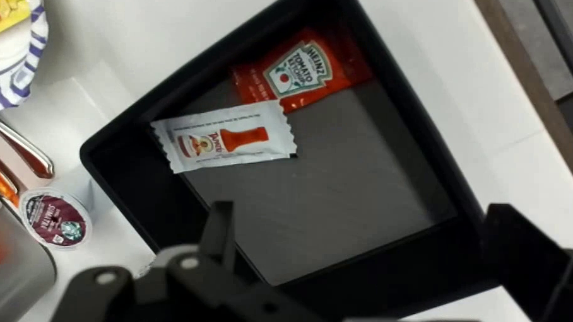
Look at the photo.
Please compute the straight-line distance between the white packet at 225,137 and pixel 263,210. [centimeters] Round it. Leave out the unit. 6
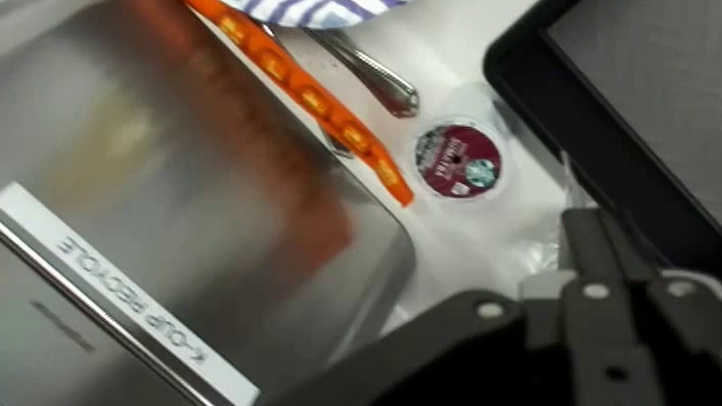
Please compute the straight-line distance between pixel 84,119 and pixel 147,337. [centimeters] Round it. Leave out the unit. 10
